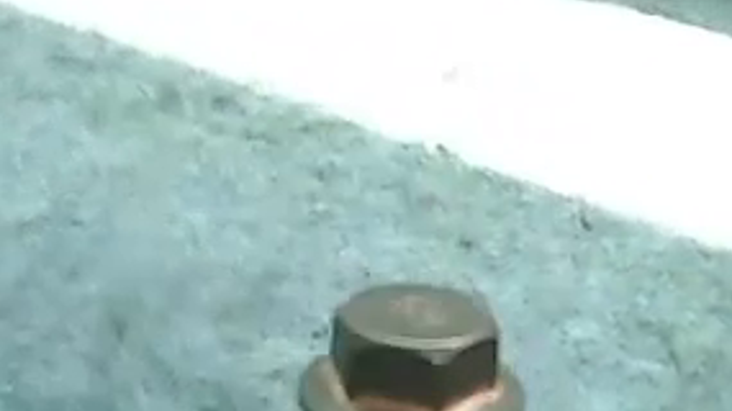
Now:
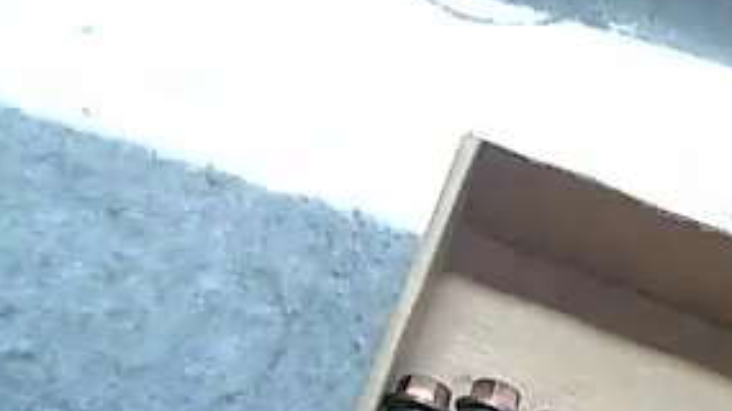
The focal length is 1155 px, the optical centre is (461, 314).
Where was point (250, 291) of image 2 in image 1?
[635, 345]
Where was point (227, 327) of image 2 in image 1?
[603, 382]
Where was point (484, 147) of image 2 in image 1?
out of view
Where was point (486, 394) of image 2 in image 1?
out of view
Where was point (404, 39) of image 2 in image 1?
out of view
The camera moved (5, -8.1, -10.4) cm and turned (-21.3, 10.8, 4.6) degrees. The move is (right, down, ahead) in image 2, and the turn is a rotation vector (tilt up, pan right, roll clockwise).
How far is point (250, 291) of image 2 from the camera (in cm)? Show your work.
In image 1: (635, 345)
Lens distortion: small
Corrected for the turn = (635, 345) rotated by (21.3, -10.8, -4.6) degrees = (402, -106)
Parallax in y = -106 - 291 = -397 px
Pixels from centre = -106 - 314 = -420 px
Depth = (focal length * move down - pixels from centre * move ahead) / parallax = (1155 * (-8.1) - (-420) * (-10.4)) / (-397) = (-9355.5 - 4368) / (-397) = -13723.5 / (-397) = 34.6 cm
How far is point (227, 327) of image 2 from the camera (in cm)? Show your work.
In image 1: (603, 382)
Lens distortion: small
Corrected for the turn = (603, 382) rotated by (21.3, -10.8, -4.6) degrees = (371, -63)
Parallax in y = -63 - 327 = -390 px
Pixels from centre = -63 - 314 = -377 px
Depth = (focal length * move down - pixels from centre * move ahead) / parallax = (1155 * (-8.1) - (-377) * (-10.4)) / (-390) = (-9355.5 - 3920.8) / (-390) = -13276.3 / (-390) = 34.0 cm
